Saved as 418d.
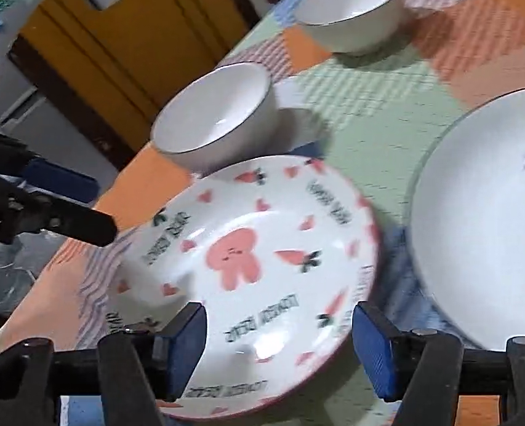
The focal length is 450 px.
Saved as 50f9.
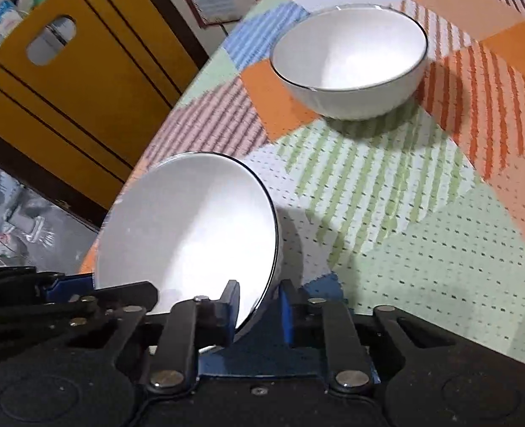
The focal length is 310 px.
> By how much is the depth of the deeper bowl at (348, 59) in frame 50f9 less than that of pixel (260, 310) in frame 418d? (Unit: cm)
4.7
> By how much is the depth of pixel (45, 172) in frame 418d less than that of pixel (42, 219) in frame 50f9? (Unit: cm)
67.0
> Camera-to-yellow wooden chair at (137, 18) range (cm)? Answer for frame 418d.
68.2
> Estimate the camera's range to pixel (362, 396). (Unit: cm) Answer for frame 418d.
22.9
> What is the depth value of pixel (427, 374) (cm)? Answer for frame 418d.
7.6
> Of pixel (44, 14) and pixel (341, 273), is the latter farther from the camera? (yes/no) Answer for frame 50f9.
no
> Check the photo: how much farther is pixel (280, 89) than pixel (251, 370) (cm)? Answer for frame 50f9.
11.0
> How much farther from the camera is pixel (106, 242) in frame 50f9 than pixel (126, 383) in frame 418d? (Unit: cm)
9.3
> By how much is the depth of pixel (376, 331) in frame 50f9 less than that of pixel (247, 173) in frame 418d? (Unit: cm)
27.0
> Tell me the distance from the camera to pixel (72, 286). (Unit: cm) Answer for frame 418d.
40.7
